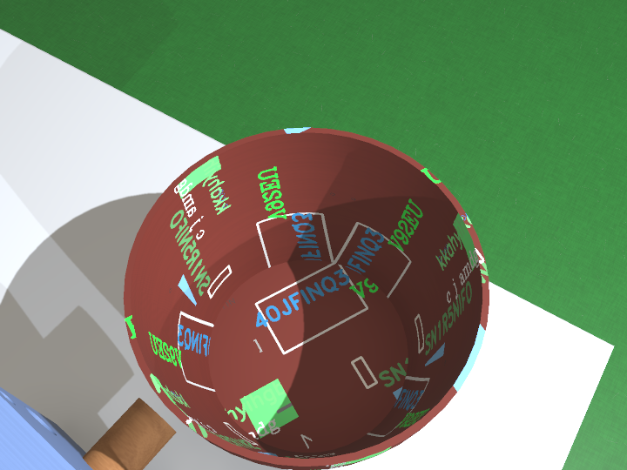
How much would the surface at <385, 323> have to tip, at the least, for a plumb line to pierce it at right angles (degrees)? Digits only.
0
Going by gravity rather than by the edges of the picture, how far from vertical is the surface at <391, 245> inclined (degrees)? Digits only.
13
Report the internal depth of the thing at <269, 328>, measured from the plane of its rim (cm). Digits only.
12.5
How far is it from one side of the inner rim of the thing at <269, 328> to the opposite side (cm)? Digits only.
18.4
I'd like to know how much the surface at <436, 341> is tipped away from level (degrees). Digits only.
77
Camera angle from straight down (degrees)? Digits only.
27
